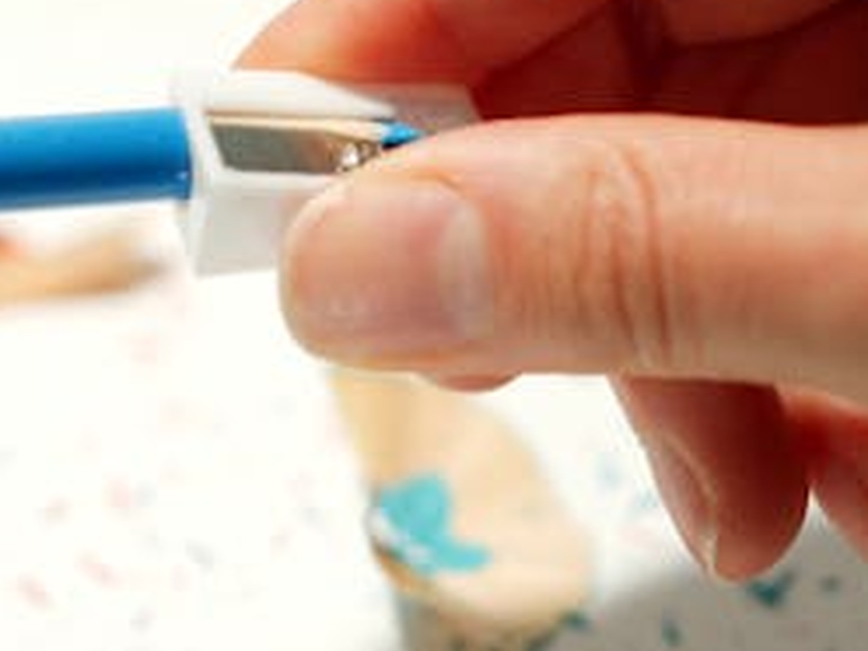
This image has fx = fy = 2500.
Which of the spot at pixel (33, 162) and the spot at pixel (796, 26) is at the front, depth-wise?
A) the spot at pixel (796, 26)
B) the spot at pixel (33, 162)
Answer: B) the spot at pixel (33, 162)
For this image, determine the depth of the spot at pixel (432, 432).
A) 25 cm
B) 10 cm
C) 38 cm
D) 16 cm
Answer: A) 25 cm
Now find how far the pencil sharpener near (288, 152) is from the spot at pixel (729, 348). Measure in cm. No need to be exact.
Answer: 4 cm
